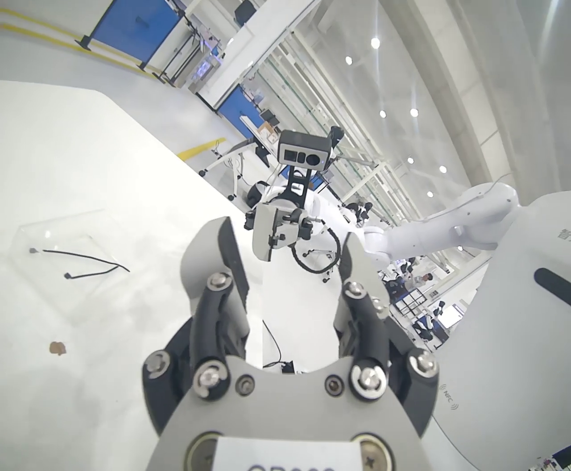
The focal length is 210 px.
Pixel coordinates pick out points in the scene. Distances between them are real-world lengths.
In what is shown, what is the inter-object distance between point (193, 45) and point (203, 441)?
509.7 centimetres

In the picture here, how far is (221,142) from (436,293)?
5826 mm

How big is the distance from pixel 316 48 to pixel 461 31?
2711mm

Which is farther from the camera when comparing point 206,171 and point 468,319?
point 206,171

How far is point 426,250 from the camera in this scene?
514 mm

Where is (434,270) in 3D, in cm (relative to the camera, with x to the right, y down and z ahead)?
(352.0, 83.5, 508.8)

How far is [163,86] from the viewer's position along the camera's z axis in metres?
3.358

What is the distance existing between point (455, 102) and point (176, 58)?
16.647 feet

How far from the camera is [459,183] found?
5182 millimetres

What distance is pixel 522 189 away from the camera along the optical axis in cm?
387.3

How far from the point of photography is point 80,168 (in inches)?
12.29

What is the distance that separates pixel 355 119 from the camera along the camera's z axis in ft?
16.353

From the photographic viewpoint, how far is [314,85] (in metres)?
4.907

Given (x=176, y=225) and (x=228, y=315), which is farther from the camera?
(x=176, y=225)

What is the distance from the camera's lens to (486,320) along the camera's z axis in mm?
311

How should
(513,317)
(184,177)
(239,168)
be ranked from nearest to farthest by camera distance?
(513,317) → (184,177) → (239,168)

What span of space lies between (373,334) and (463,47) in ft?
16.347

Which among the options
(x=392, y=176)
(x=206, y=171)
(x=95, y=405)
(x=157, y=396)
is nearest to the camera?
(x=157, y=396)

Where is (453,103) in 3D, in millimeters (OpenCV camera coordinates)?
(3093, -2507, 3819)

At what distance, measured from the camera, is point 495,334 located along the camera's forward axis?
0.290m

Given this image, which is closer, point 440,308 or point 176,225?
point 176,225

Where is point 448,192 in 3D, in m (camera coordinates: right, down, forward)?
(4.139, -1.126, 5.409)

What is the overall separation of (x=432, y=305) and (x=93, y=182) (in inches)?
250.21
